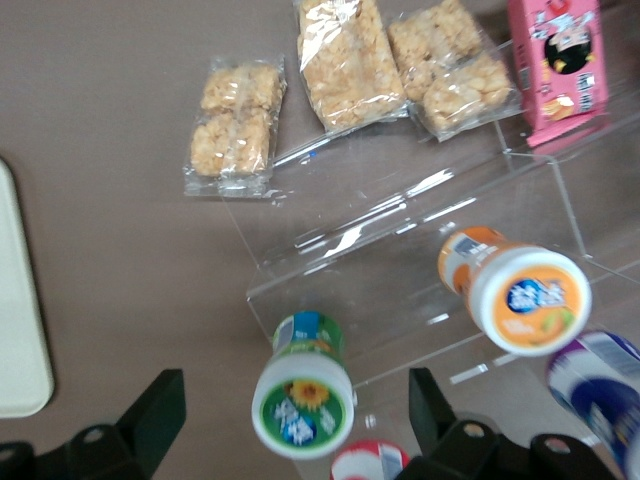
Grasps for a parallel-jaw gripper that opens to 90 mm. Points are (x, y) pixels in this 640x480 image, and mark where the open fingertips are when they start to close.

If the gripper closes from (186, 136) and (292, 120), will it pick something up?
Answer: Yes

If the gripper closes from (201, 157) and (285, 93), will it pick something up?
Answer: No

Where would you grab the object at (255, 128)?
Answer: [[186, 120], [291, 135]]

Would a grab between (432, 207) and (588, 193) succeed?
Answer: No

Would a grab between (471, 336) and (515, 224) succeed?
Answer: Yes

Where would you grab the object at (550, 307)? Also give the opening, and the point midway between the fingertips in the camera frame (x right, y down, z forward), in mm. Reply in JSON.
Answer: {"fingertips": [[465, 338], [551, 230]], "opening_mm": 77, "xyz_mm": [104, 26, 218]}

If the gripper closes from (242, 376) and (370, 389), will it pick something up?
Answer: Yes

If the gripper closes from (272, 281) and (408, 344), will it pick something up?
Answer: No

